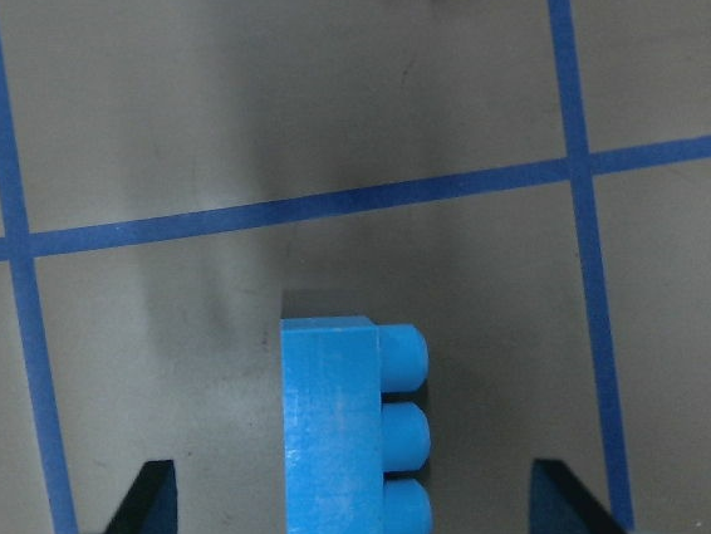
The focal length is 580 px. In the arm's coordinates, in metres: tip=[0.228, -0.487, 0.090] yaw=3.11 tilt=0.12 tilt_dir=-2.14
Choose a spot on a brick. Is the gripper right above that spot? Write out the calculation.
Brick: at (347, 439)
Where the gripper would land: (337, 413)
Error right in the image ≈ 0.003 m
Error up in the image ≈ -0.010 m
Image right, in the arm's axes = (cos(yaw), sin(yaw)) = (cos(3.11), sin(3.11)) = (-1.000, 0.032)
Image up, in the arm's axes = (-sin(yaw), cos(yaw)) = (-0.032, -1.000)
Move = error right × image right + error up × image up = 0.003 × (-1.000, 0.032) + (-0.010) × (-0.032, -1.000) = (-0.003, 0.010) m
Target = tip + move = (0.228, -0.487) + (-0.003, 0.010) = (0.225, -0.477) m
Length of the move = √((-0.003)² + 0.010²) = 0.010 m
Lined up (within 0.02 m)? 0.010 < 0.02, so yes
